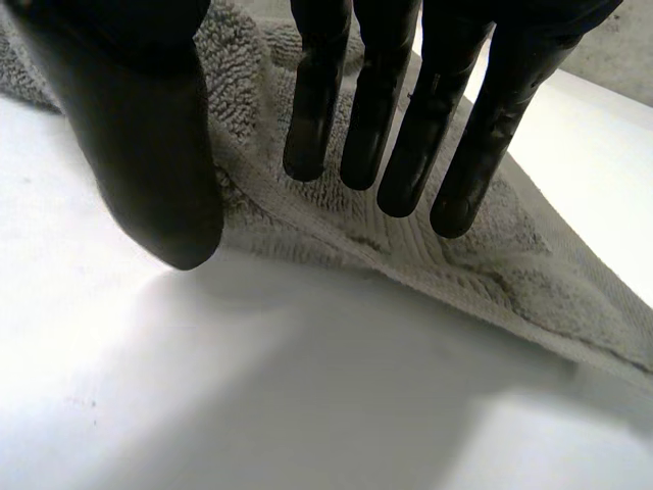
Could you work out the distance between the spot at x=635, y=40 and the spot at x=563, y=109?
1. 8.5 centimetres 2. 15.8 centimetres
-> 2
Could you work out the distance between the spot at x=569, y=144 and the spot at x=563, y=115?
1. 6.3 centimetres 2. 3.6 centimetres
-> 1
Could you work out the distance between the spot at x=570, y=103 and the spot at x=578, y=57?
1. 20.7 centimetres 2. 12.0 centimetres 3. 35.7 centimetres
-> 2
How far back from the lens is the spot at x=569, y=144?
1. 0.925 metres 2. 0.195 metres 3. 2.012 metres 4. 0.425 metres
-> 4
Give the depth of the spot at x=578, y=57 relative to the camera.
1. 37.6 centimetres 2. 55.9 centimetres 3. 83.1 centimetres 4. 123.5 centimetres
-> 2
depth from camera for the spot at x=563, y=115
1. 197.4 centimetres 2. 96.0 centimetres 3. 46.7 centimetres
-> 3
